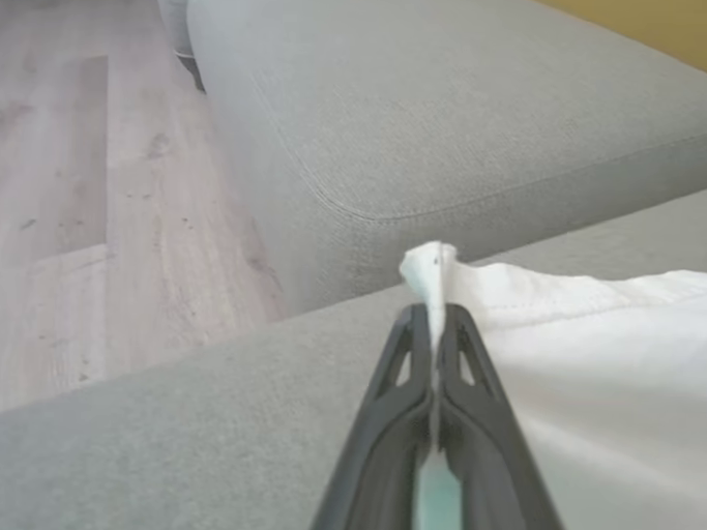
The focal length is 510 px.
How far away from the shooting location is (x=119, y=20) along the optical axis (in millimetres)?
2300

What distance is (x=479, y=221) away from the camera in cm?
42.4

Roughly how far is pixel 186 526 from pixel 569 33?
0.717 m

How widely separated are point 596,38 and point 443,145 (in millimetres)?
372

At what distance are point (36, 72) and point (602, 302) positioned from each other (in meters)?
2.119

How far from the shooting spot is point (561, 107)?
496mm

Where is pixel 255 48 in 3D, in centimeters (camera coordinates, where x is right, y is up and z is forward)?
(-13.5, 30.3, 74.5)

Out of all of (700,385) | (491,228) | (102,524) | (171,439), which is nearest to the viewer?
(700,385)

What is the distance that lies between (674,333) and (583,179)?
0.314m

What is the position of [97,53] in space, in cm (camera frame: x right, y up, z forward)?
(-89.6, 74.9, 195.3)

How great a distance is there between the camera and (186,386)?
0.267m

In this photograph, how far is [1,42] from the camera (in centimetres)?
216.2

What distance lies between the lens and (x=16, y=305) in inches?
35.69

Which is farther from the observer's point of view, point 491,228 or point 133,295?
point 133,295

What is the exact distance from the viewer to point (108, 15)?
7.844 feet

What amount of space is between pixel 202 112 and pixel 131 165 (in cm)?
29.2

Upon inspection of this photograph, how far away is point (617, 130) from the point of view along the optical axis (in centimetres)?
47.3

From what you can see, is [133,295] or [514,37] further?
[133,295]

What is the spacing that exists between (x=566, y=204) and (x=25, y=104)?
169.5 centimetres

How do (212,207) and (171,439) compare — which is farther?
(212,207)

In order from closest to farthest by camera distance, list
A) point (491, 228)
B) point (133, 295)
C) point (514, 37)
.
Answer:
point (491, 228)
point (514, 37)
point (133, 295)

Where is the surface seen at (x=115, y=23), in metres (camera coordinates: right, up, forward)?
(-0.976, 1.002, 2.277)

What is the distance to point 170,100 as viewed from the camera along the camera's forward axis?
5.098ft
